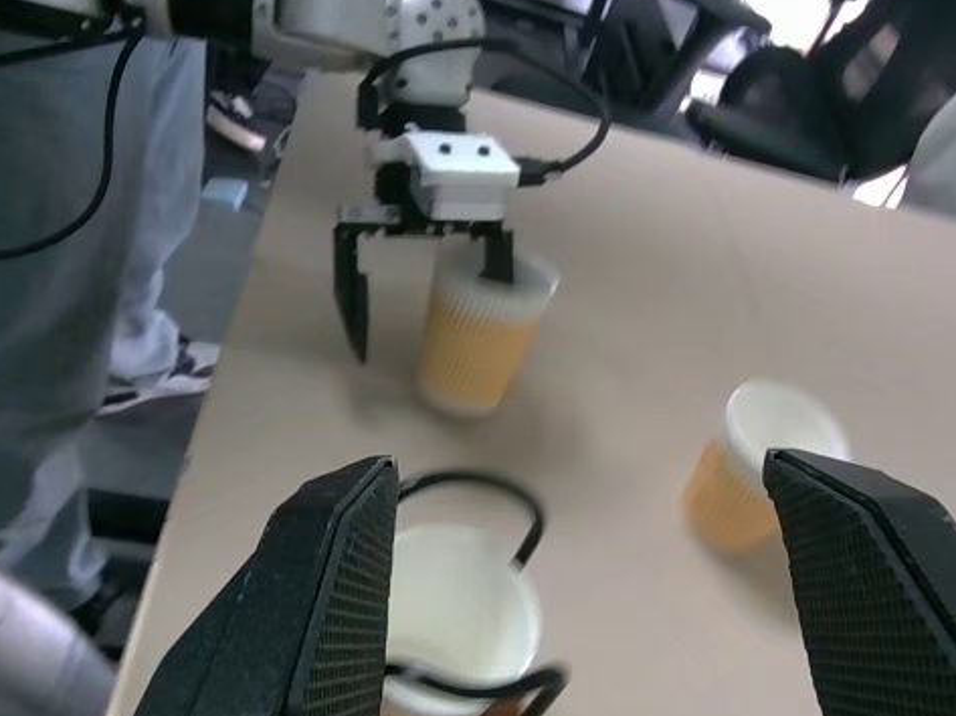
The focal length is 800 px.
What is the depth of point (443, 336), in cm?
43.7
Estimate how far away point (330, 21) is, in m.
0.391
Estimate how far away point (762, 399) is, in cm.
44.3
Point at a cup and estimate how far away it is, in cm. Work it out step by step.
Location: (765, 413)
Edges: (692, 523), (815, 400)
Apparent size = sqrt((815 - 692)^2 + (523 - 400)^2) = 174 px
Real size: about 9.8 cm
Distance = focal length * real size / apparent size = 800 * 9.8 / 174 = 45.1 cm
